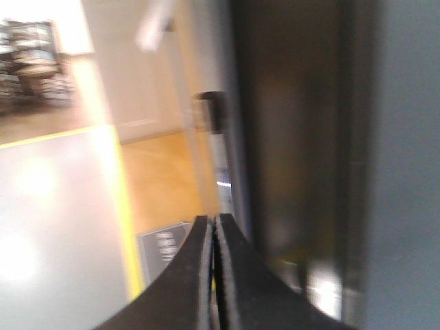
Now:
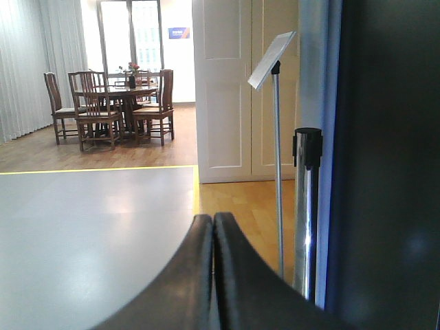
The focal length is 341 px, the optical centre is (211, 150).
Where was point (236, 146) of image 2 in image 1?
[146, 98]
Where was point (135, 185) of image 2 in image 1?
[43, 158]
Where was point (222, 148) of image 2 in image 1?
[132, 103]
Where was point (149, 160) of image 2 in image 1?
[50, 126]
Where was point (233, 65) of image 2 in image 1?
[126, 11]
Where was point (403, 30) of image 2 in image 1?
out of view
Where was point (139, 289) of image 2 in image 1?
[70, 267]
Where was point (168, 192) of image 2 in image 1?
[82, 158]
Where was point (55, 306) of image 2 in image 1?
out of view
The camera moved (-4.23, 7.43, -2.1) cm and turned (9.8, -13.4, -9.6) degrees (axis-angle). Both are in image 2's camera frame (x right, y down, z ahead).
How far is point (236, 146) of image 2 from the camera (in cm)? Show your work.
Same point in image 1: (146, 98)
Lens distortion: small
Without the rotation = (146, 98) rotated by (-9.8, 13.4, 9.6) degrees = (231, 154)
Shift in y = 154 - 146 = 8 px, too small to triangulate
Depth ~ 298.8 cm
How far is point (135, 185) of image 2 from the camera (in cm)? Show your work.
Same point in image 1: (43, 158)
Lens distortion: small
Without the rotation = (43, 158) rotated by (-9.8, 13.4, 9.6) degrees = (128, 194)
Shift in y = 194 - 185 = 9 px, too small to triangulate
Depth ~ 300.0 cm
